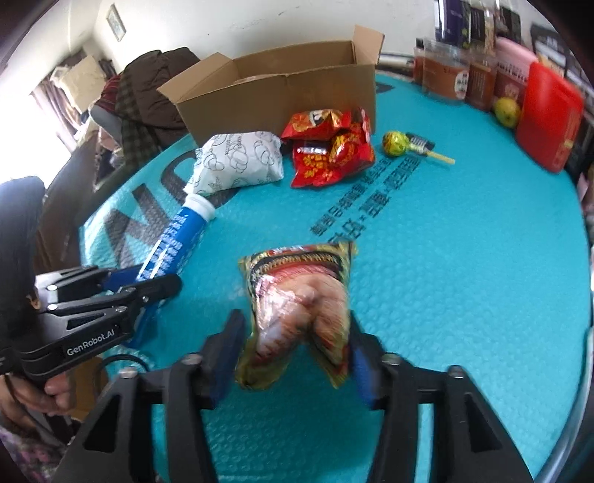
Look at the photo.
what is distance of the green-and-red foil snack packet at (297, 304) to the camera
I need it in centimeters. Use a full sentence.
From where the picture was taken, the green-and-red foil snack packet at (297, 304) is about 9 centimeters away.
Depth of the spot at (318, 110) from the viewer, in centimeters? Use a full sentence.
The range from the camera to the spot at (318, 110) is 18 centimeters.
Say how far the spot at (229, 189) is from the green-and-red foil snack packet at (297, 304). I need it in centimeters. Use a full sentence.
The actual distance between the spot at (229, 189) and the green-and-red foil snack packet at (297, 304) is close to 17 centimeters.
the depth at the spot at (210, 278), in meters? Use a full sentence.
Looking through the camera, the spot at (210, 278) is about 0.17 meters away.
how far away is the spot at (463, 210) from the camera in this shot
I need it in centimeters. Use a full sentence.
The range from the camera to the spot at (463, 210) is 15 centimeters.
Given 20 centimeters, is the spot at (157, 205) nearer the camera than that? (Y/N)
N
